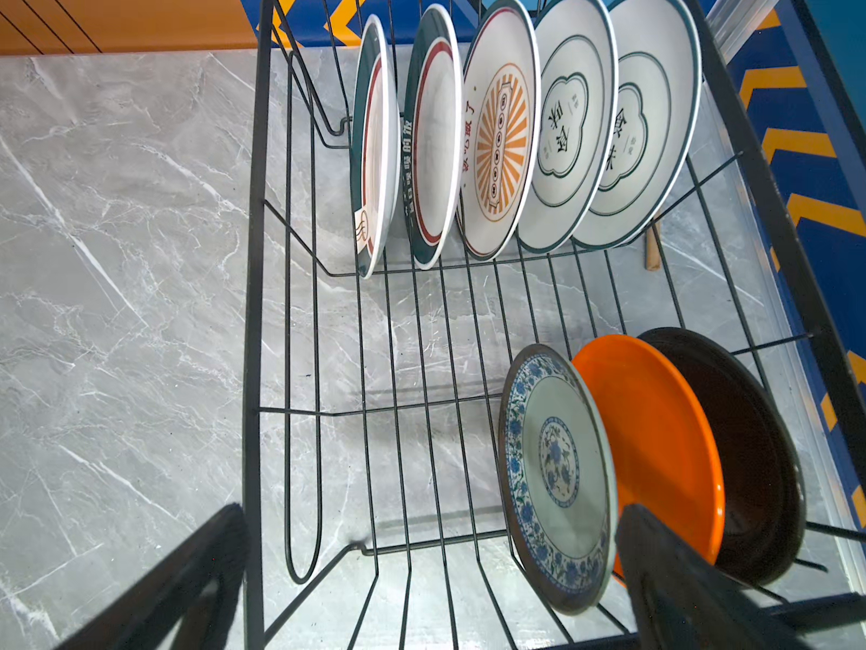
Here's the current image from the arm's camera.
**Question:** For a narrow frame that holds only half the photo, right or left, which half should go in so the black plate near [765, 508] is included?
**Answer:** right

**Question:** Which side edge of the image, left or right, would the cream plate near [661, 62] reach if pushed sideways along the longest route out?
**Answer:** left

